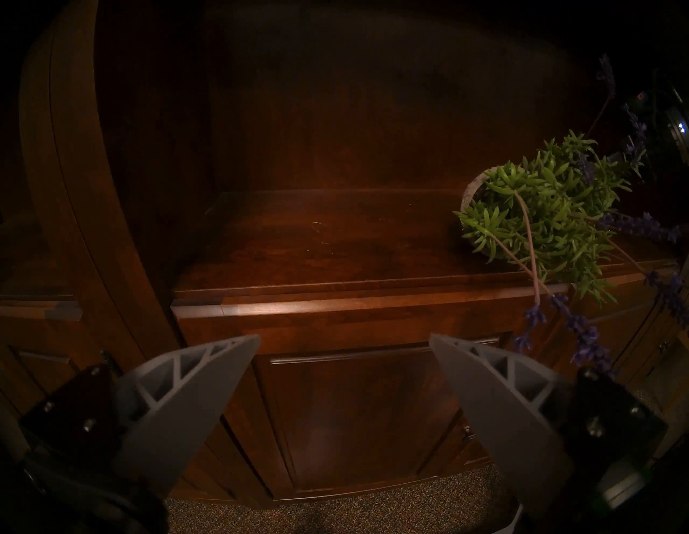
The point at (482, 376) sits 3.0 in from the camera.
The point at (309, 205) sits 15.6 in from the camera.
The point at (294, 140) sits 16.4 in from the camera.
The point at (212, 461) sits 15.1 in from the camera.
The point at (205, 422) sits 2.9 in from the camera.
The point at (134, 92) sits 6.4 in from the camera.
